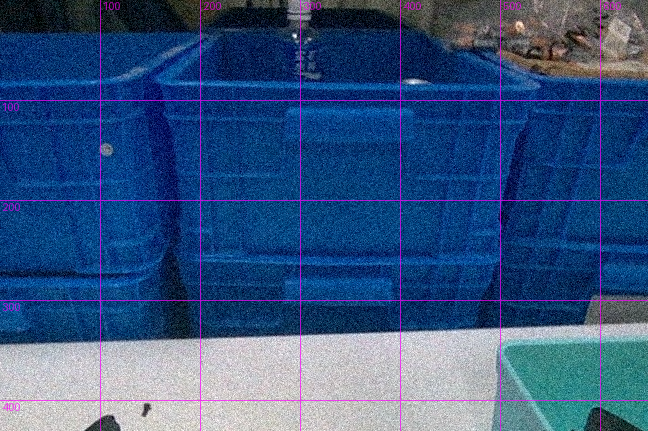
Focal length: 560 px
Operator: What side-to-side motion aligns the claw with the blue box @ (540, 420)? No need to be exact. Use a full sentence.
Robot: The left/right displacement of the blue box @ (540, 420) relative to the tool tip is 10 cm to the right.
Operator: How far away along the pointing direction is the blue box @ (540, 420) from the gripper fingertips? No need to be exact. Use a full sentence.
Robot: Ignoring sideways offset, the blue box @ (540, 420) is ahead of the fingertips along the approach axis by 12 cm.
